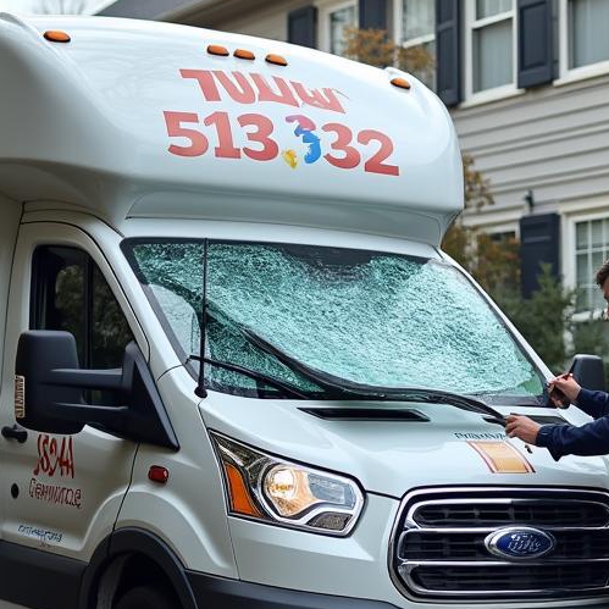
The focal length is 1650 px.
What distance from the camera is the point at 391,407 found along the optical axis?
6.58 metres

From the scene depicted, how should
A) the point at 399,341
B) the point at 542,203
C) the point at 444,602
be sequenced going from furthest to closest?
the point at 542,203 > the point at 399,341 > the point at 444,602

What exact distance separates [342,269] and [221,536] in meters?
1.69

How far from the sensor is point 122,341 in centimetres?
691

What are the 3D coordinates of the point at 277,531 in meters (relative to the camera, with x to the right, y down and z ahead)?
(-0.10, 0.82, 5.94)

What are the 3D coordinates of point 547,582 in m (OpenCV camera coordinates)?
(0.92, 1.05, 6.23)

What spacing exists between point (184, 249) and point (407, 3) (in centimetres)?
1571

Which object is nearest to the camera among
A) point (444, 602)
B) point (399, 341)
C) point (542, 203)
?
point (444, 602)

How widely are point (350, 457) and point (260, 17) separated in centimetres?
1976

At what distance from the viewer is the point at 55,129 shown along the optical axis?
704 centimetres

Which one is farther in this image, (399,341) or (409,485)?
(399,341)

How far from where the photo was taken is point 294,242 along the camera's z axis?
7296 millimetres

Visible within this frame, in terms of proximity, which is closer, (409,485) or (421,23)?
(409,485)

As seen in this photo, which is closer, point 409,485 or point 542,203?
point 409,485

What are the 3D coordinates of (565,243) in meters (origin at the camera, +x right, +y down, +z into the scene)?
(3.08, -0.72, 19.63)

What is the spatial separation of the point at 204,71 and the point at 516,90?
13.2 metres

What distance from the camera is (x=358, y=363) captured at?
6784 mm

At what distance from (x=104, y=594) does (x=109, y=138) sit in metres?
1.91

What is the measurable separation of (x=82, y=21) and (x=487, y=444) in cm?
271

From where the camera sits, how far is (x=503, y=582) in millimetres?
6119

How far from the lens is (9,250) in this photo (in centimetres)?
770

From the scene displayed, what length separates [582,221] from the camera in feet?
64.2

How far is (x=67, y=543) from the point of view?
6986mm
